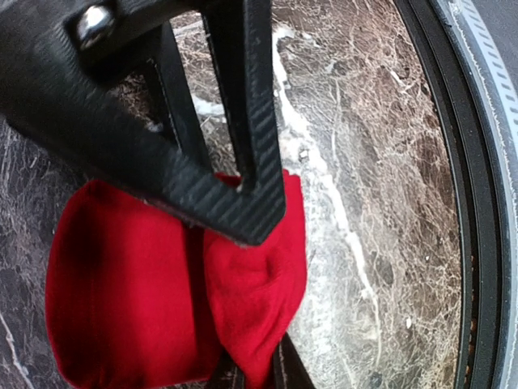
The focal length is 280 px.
[request] I need to line up with the bright red fabric sock seen at (130,322). How far sideways?
[reply] That's 4.7cm left.
